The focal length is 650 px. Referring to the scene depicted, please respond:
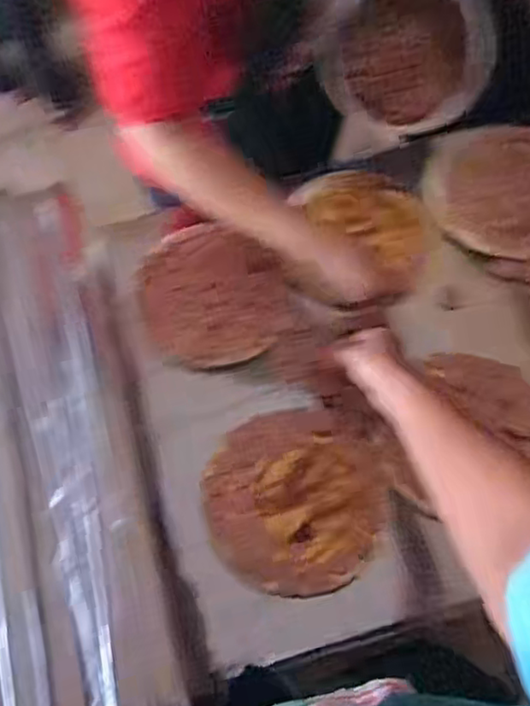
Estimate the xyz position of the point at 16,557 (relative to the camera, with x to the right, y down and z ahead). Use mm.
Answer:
(-224, 184, 567)

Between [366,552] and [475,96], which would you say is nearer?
[366,552]

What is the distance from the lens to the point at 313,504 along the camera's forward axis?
707 mm

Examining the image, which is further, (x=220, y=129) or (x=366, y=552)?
(x=220, y=129)

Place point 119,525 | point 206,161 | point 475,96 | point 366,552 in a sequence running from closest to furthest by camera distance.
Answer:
1. point 119,525
2. point 366,552
3. point 206,161
4. point 475,96

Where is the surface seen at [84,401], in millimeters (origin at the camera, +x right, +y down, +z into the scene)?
(-178, 49, 633)

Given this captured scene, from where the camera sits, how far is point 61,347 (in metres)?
0.665

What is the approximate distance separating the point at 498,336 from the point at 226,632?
48.3 centimetres

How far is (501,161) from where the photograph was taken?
34.38 inches

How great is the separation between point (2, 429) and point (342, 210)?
52.2 centimetres

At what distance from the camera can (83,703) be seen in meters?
0.516

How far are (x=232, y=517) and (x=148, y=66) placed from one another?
0.507 metres

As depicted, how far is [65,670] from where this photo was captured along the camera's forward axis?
1.731 feet

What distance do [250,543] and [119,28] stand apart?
566 millimetres

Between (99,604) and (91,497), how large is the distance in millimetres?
97

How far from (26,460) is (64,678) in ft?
0.662

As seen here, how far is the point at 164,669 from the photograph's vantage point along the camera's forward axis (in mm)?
537

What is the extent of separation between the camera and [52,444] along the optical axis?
61.9cm

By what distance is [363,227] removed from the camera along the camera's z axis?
0.895 meters

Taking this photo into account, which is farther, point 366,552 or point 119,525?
point 366,552

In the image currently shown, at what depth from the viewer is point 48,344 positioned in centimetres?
66.6

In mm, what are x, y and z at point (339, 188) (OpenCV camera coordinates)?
(100, -219, 889)

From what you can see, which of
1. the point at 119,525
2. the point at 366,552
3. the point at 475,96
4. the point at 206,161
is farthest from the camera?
the point at 475,96
